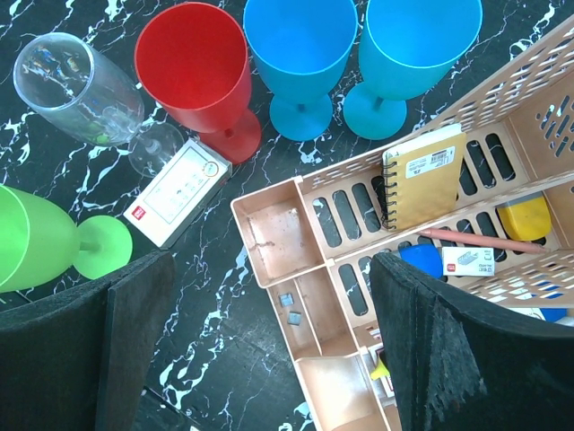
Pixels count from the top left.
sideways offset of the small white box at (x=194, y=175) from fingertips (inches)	left by 3.5
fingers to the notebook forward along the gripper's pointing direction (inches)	6.6
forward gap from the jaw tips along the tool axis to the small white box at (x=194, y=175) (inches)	7.7
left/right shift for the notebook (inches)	right by 5.5
